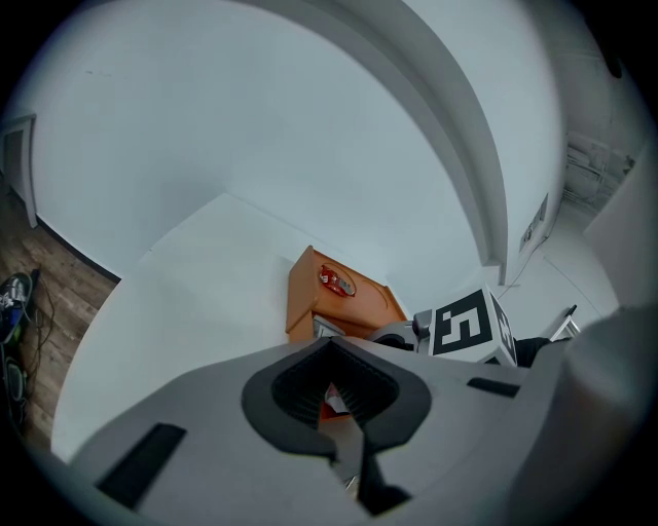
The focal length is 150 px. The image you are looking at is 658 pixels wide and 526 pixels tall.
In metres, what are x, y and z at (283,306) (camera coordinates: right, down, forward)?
(-0.077, 0.074, 0.250)

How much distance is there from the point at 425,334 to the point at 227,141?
1.983 feet

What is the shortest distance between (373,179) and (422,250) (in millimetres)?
494

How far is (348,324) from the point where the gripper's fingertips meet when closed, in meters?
0.14

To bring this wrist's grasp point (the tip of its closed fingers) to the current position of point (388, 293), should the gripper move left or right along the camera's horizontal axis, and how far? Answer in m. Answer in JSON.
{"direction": "right", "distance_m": 0.142}

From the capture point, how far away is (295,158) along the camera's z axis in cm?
41.1

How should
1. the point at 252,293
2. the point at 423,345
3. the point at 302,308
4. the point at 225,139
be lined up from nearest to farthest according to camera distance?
the point at 423,345 → the point at 302,308 → the point at 252,293 → the point at 225,139

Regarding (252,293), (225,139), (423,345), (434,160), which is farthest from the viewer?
(434,160)

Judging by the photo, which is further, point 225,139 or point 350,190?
point 350,190

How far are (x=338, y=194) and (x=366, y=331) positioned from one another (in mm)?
438

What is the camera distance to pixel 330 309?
205mm

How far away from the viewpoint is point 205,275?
0.19m

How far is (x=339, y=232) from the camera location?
59.8 centimetres

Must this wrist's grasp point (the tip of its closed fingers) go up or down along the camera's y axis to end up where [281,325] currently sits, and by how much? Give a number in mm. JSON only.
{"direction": "down", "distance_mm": 41}

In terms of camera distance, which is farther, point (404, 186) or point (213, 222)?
point (404, 186)

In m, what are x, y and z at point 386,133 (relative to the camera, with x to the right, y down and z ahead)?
(0.189, -0.434, 0.412)

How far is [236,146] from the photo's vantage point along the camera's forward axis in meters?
0.34

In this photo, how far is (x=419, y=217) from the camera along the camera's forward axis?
2.105ft

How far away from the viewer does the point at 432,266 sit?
0.88m

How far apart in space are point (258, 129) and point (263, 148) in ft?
0.18

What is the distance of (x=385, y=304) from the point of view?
0.33m

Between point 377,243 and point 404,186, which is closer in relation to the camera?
point 404,186

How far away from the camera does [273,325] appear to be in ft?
0.70

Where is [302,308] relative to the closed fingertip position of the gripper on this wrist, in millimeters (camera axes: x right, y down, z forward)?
(-44, 9, 93)

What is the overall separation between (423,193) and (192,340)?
805 millimetres

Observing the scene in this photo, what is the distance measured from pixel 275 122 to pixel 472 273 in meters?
1.75

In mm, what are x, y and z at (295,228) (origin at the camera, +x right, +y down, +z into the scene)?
(-120, -122, 538)
